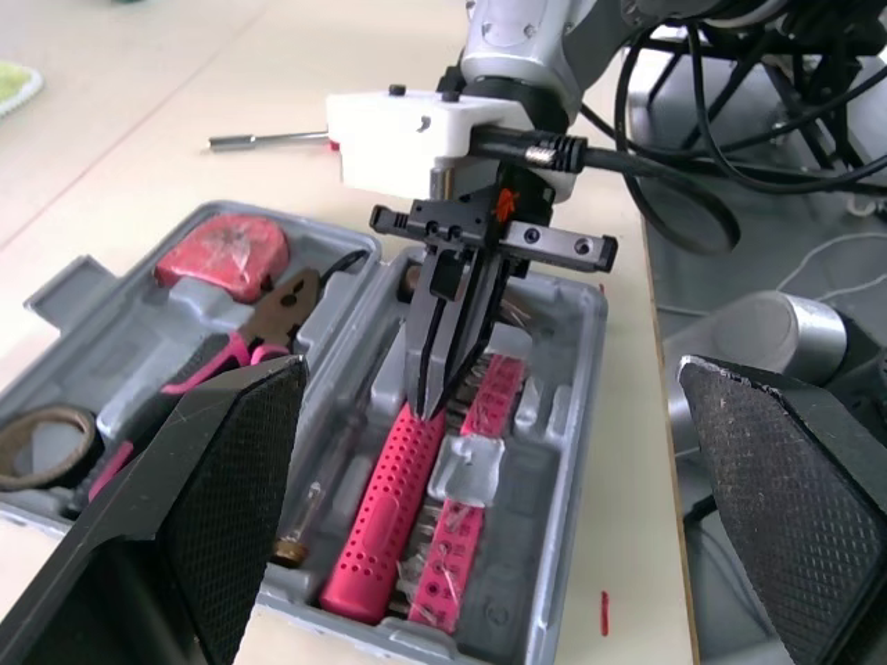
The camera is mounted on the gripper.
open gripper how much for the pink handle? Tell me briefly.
The pink handle is approximately 2.1 centimetres in width.
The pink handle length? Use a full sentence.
The object referred to as the pink handle is roughly 7.8 centimetres long.
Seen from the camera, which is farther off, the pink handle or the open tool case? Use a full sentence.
Checking the pink handle against the open tool case, the farther from the camera turns out to be the open tool case.
